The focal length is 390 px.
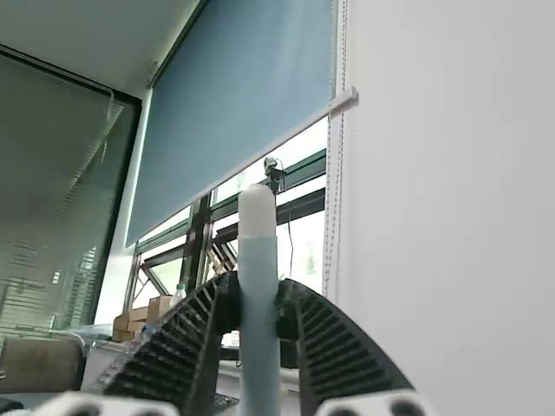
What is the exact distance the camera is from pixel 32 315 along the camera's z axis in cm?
247.5

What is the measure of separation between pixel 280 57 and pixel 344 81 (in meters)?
0.407

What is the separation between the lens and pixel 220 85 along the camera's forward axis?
5.462ft

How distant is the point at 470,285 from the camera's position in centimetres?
52.4

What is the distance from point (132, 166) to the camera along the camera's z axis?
2.906m

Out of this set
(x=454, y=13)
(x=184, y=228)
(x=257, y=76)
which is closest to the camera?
(x=454, y=13)

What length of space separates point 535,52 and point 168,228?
2.224 m

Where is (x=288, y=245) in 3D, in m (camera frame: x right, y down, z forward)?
(0.006, 0.124, 1.303)

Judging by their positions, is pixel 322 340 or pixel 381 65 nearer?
pixel 322 340

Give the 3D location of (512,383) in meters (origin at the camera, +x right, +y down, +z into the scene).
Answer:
(0.257, 0.199, 0.444)

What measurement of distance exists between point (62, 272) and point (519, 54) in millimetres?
2821

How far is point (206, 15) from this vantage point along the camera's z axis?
86.34 inches

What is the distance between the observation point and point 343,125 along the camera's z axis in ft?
2.819

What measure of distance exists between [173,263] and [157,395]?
2363 millimetres

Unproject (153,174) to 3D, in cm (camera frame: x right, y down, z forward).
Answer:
(-77.5, -19.8, 228.8)

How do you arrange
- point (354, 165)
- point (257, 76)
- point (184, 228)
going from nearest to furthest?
point (354, 165) < point (257, 76) < point (184, 228)

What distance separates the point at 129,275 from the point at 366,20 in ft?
8.121

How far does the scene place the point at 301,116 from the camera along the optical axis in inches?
40.50

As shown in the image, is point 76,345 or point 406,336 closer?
point 406,336

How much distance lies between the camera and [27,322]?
2.449 metres

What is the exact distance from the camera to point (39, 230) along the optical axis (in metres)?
2.553

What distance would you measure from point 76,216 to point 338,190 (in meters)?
2.446

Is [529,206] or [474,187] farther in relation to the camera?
[474,187]
